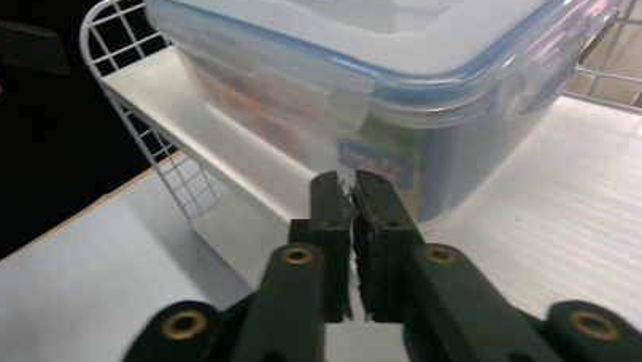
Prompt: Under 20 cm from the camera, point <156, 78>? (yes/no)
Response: no

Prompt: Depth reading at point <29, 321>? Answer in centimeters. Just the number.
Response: 36.6

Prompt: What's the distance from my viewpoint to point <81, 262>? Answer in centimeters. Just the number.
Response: 41.3

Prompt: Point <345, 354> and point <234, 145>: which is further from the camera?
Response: point <345, 354>

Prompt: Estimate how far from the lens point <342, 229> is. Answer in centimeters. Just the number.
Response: 7.9

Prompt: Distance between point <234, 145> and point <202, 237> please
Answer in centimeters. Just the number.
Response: 23.7

